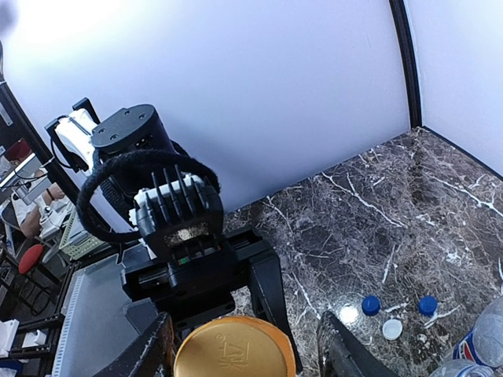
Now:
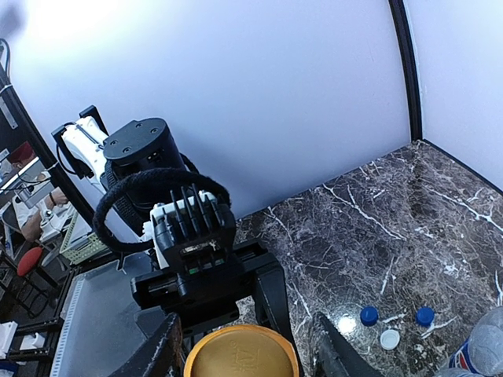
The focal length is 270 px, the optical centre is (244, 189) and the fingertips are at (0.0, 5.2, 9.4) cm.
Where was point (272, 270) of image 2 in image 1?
[266, 258]
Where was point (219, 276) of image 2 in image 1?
[211, 266]
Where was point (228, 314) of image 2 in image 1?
[223, 306]
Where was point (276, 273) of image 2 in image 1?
[271, 262]
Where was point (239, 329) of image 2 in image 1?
[228, 321]
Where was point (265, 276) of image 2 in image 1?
[259, 265]
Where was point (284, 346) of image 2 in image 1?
[277, 339]
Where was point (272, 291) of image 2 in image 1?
[267, 281]
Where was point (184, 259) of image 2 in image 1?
[170, 247]
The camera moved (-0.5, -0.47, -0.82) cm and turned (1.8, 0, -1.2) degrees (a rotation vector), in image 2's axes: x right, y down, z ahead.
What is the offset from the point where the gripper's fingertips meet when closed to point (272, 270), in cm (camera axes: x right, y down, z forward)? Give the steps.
Same point in image 1: (266, 258)
Lens distortion: small
Corrected for the turn = (266, 258) rotated by (-1.8, 0, 1.2) degrees = (265, 268)
Shift in x = 265 - 272 = -7 px, too small to triangulate
Depth ≈ 17.1 cm
Right of the camera ≈ 1.8 cm
Down from the camera ≈ 5.3 cm
Offset = (right, down, depth) - fingertips = (1.8, 5.3, 17.1) - (0.0, 5.2, 9.4) = (1.8, 0.1, 7.7) cm
If I closed now, would that point be between the fingertips? no
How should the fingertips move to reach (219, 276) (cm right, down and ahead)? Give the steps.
Same point in image 1: (211, 266)
Lens distortion: small
Corrected for the turn = (211, 266) rotated by (-1.8, 0, 1.2) degrees = (209, 275)
Shift in x = 209 - 219 = -10 px
Pixels from centre = 209 - 244 = -35 px
Depth = (focal length * move right - pixels from centre * move ahead) / shift = (270 * (-0.5) - (-35) * (-0.82)) / (-10) = (-135 - 28.7) / (-10) = -163.7 / (-10) = 16.4 cm
Right of the camera ≈ -1.5 cm
Down from the camera ≈ 5.5 cm
Offset = (right, down, depth) - fingertips = (-1.5, 5.5, 16.4) - (0.0, 5.2, 9.4) = (-1.5, 0.3, 7.0) cm
If I closed now, would that point be between the fingertips? no
